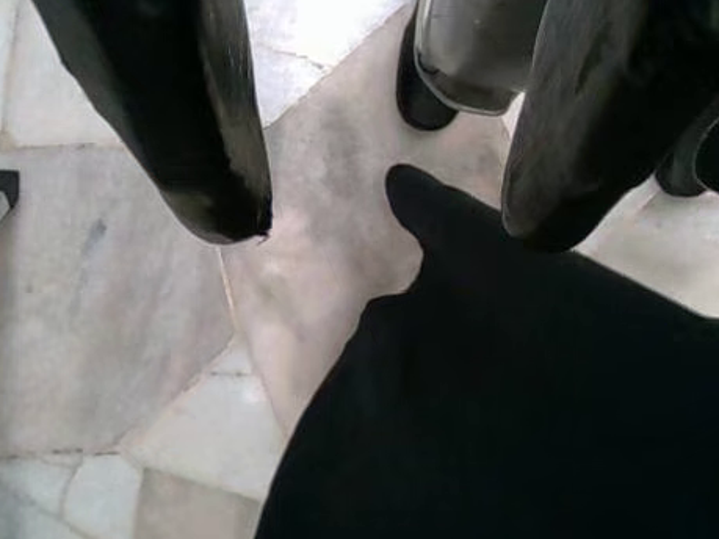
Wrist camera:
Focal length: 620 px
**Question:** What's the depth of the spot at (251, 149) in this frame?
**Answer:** 89 millimetres

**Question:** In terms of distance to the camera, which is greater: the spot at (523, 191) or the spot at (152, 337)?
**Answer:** The spot at (152, 337)

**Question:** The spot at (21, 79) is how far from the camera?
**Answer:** 611 millimetres

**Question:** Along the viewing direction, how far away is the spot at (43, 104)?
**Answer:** 615 millimetres

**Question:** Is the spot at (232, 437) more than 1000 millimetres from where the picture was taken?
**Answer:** No

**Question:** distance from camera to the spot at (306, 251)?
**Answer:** 644 millimetres

